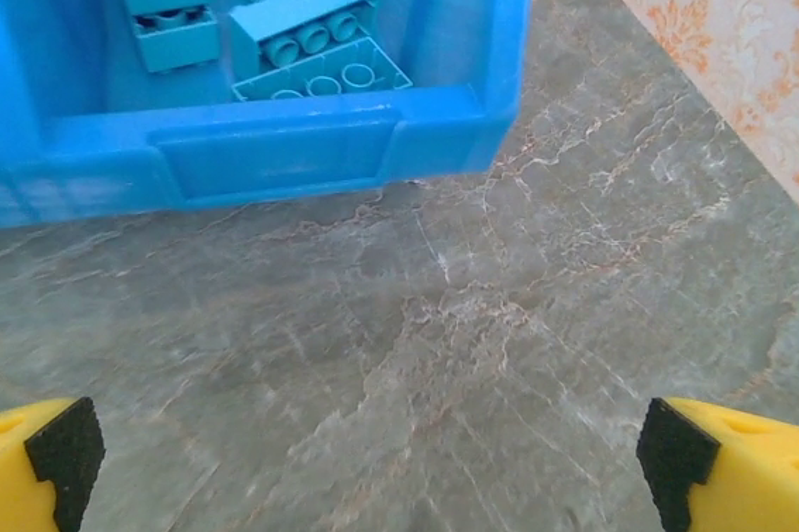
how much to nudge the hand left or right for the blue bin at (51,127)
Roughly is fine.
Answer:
0.09 metres to the left.
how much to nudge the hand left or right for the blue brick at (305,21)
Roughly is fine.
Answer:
0.03 metres to the left.
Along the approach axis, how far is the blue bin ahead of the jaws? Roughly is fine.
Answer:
0.08 metres.
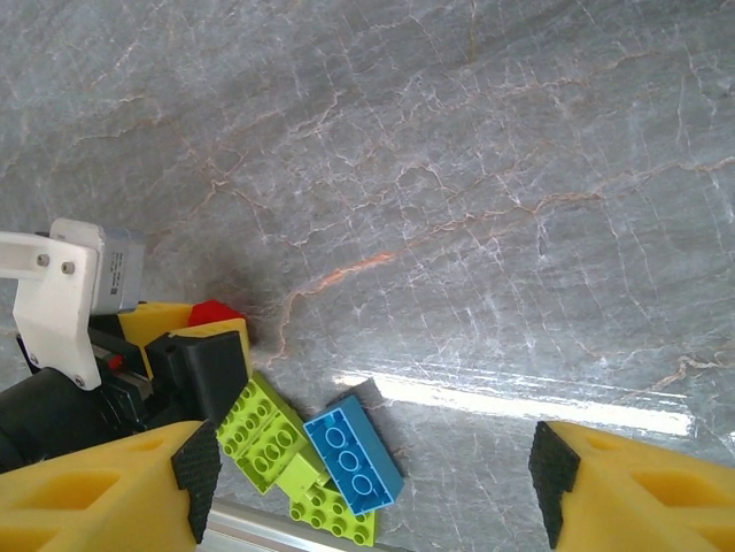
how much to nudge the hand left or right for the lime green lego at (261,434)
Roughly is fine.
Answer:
0.08 metres to the left.
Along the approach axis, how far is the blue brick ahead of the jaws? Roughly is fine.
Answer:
0.12 metres.
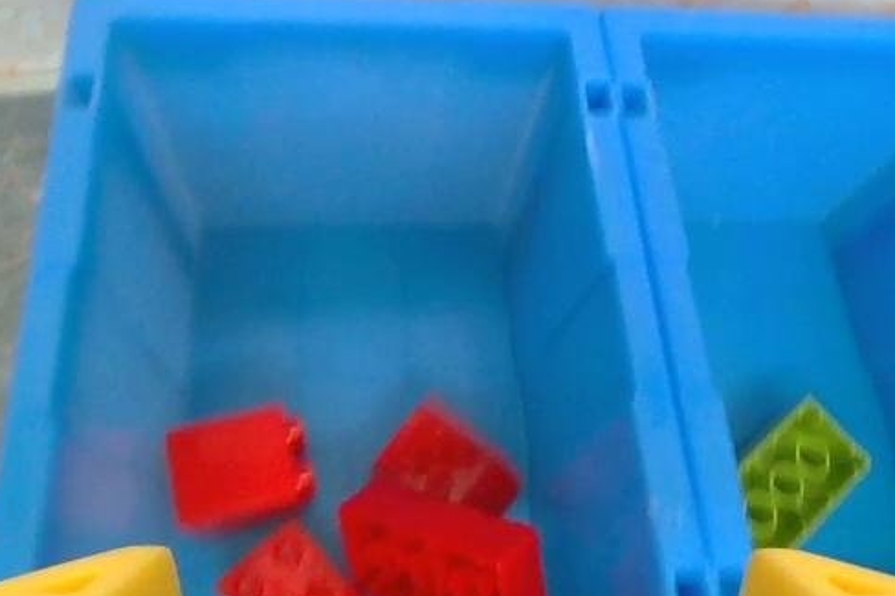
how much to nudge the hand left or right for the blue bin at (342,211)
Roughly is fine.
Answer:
0.05 metres to the left.
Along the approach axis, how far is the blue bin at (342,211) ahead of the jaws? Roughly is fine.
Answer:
0.21 metres.
